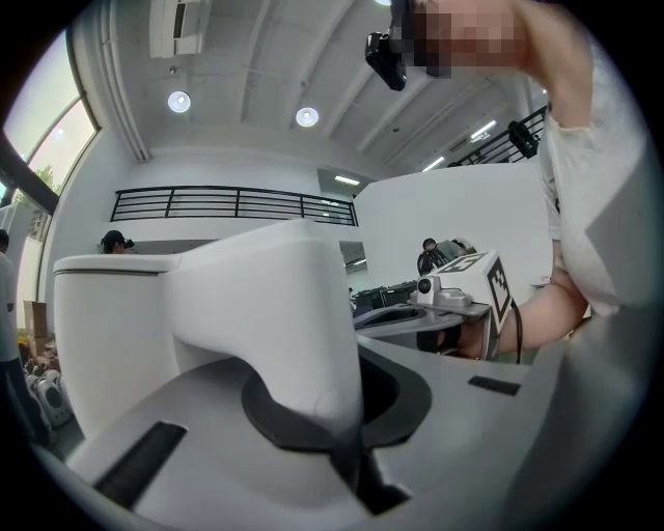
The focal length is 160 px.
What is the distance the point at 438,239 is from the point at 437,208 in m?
0.588

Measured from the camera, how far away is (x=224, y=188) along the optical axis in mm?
3272

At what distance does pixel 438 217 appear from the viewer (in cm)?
256.7

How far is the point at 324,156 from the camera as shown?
15.182ft

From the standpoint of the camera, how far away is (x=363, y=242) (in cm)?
417.1

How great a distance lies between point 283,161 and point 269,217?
198.9cm

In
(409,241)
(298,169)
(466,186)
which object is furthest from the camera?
(298,169)

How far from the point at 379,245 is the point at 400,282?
41.92 inches

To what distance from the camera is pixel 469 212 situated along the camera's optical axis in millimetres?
2094

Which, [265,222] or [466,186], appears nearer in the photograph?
[466,186]

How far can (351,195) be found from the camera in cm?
525.3

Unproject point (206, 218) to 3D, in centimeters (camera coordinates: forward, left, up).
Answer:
(283.7, 271.8, 98.4)

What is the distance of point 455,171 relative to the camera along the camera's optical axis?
2188mm

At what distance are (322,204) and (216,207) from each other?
109.83 inches

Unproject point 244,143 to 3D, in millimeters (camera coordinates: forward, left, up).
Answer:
(3585, 2545, 3519)

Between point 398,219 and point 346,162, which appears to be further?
point 346,162

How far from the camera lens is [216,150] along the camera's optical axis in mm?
3250

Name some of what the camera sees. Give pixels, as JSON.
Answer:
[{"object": "handle", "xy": [280, 311]}]
